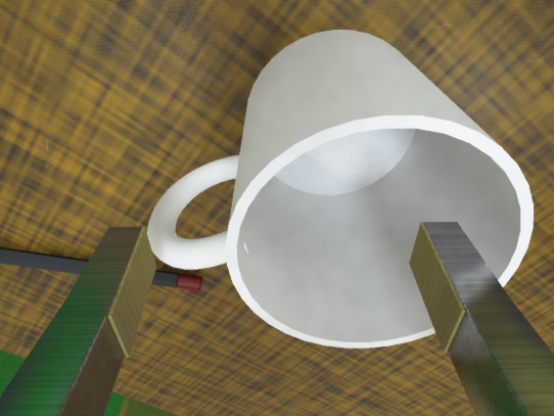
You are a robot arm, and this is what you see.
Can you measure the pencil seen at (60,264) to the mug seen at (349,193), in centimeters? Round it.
17 centimeters.
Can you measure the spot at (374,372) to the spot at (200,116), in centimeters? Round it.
23 centimeters.
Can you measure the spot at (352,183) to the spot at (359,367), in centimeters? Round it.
17 centimeters.
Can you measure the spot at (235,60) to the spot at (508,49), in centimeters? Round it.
12 centimeters.
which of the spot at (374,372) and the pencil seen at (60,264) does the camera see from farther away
The spot at (374,372).
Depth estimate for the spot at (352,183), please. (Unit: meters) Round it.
0.20 meters.
